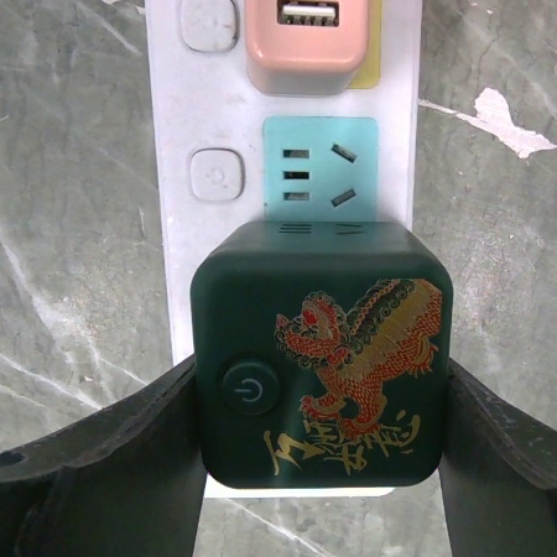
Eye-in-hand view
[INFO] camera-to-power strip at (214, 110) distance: 152 mm
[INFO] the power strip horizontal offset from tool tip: 33 mm left
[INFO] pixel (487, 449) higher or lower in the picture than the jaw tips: lower
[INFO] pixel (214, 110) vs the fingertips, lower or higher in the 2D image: higher
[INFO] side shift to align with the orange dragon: 10 mm right
